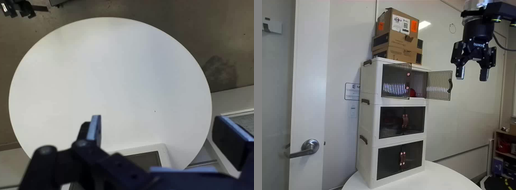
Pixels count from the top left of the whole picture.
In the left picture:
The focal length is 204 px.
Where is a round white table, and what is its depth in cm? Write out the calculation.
Position in the image: (106, 77)
Opposite edges: (11, 83), (210, 97)
Span in the image = sqrt((210 - 11)**2 + (97 - 83)**2) = 199 px
Actual span ~ 86.1 cm
Distance = focal length * actual span / span in the image = 204 * 86.1 / 199 = 88.3 cm
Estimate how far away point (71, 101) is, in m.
0.902
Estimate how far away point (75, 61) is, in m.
0.827
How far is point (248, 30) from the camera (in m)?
1.392
